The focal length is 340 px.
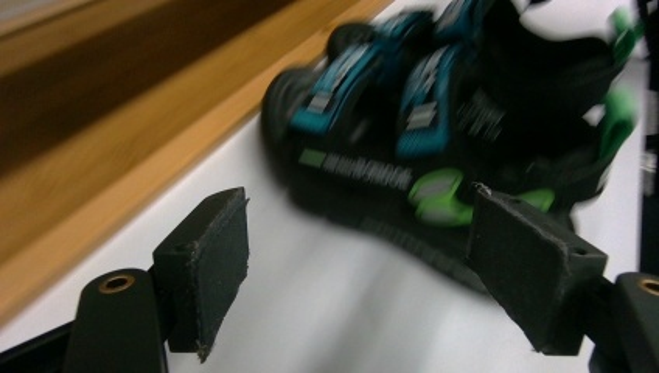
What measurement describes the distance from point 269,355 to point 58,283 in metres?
0.109

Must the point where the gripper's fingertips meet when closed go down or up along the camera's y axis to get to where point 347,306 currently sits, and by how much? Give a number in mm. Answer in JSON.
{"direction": "down", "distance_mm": 53}

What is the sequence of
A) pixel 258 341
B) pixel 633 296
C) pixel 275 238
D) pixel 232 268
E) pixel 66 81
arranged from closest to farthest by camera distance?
pixel 633 296 < pixel 232 268 < pixel 258 341 < pixel 275 238 < pixel 66 81

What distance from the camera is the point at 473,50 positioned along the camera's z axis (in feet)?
0.538

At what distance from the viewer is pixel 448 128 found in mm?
147

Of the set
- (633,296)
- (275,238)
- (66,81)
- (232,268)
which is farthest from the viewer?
(66,81)

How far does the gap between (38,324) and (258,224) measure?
109mm

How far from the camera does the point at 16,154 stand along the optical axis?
0.659 ft

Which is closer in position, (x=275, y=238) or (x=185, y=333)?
(x=185, y=333)

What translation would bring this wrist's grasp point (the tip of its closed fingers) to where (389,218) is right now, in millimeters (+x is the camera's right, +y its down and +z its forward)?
(23, 10, 71)

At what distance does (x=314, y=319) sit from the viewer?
165 mm

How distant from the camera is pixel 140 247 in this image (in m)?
0.178

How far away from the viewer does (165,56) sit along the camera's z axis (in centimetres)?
26.8

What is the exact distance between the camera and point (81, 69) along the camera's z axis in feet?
0.824

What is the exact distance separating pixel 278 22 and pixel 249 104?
119 mm

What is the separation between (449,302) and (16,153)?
10.43 inches

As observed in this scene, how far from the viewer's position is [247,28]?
300 mm

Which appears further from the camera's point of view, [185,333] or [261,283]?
[261,283]

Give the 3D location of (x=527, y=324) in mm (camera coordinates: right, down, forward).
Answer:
(47, 32, 79)

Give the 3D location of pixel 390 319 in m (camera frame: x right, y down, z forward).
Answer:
(0.030, 0.066, 0.168)

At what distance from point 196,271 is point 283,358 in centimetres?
10.8

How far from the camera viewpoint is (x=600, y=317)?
0.220 ft

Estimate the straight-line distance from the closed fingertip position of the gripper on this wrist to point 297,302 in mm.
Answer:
80

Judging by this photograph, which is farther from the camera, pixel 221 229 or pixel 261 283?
pixel 261 283

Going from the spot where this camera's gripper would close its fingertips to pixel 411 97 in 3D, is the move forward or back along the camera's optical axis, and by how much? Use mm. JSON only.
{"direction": "forward", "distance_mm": 45}

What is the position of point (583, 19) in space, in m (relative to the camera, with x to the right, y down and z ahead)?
(0.277, -0.183, 0.365)

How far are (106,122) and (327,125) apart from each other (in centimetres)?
15.6
